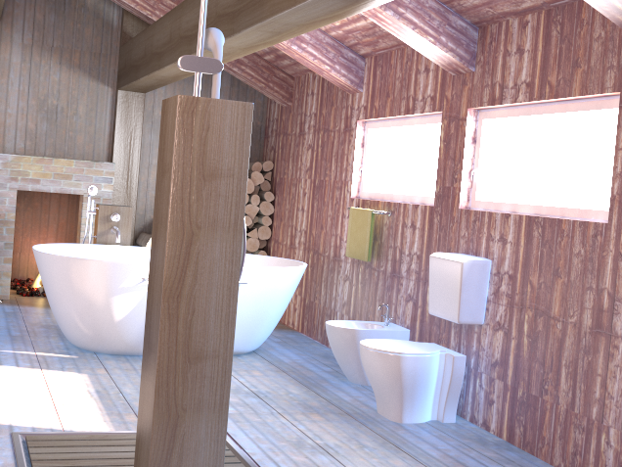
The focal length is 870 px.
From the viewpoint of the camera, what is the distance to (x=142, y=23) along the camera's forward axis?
7965mm

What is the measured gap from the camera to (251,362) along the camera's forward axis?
19.4 ft

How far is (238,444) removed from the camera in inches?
160

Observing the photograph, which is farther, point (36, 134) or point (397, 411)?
point (36, 134)

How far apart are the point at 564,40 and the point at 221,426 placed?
2622 mm

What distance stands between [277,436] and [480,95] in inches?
87.4

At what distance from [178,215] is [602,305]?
6.97 feet

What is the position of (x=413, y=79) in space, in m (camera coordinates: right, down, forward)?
(0.67, -1.01, 5.75)

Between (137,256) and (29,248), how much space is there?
2850mm

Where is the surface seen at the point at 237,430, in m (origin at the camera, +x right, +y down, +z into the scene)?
(-0.36, 0.96, 4.27)

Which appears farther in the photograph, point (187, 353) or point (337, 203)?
point (337, 203)

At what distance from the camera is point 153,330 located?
2883 mm

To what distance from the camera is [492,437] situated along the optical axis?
4.64 meters

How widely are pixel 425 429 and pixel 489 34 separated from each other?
2.20 meters

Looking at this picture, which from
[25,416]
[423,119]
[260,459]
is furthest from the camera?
[423,119]

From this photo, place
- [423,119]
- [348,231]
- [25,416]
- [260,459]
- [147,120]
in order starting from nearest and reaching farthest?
[260,459], [25,416], [423,119], [348,231], [147,120]

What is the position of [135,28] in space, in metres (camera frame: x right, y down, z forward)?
(-1.64, -1.91, 7.95)

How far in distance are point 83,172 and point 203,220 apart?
5260 mm

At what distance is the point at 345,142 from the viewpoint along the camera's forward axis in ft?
22.0

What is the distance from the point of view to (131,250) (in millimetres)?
6602

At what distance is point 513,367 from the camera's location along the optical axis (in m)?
4.56

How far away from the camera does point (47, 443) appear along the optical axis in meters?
3.73

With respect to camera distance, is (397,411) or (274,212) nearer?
(397,411)
